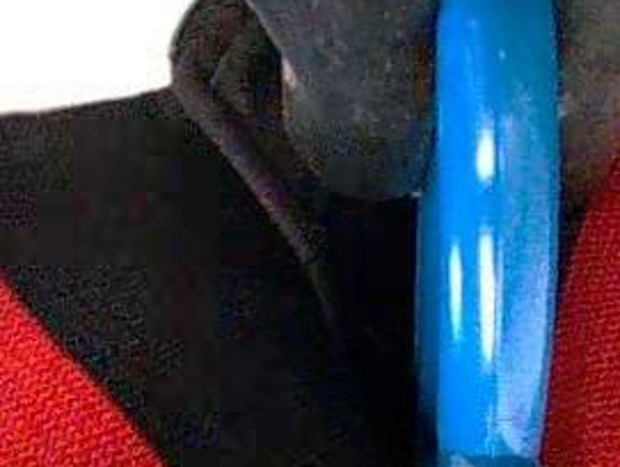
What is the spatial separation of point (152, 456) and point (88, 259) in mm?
22

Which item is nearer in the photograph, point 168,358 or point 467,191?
point 467,191

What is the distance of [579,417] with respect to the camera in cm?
8.3

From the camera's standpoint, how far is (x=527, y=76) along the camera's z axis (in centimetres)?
6.1

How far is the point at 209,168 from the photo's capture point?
109 millimetres

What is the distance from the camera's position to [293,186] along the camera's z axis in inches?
4.06

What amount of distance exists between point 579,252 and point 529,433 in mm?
23

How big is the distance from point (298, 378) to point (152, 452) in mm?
16

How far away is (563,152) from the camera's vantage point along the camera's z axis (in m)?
0.08

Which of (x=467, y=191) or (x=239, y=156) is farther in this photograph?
(x=239, y=156)

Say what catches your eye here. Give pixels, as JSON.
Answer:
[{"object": "blue hanger", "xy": [486, 275]}]

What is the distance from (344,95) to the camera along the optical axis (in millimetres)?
72

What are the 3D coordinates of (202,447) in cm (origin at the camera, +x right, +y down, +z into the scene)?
(-0.9, 1.9, 8.4)

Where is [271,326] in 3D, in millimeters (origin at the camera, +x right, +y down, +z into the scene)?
(-4, 9, 95)

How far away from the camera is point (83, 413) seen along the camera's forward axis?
0.277 ft

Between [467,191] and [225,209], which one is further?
[225,209]

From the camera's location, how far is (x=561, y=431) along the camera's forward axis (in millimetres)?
83
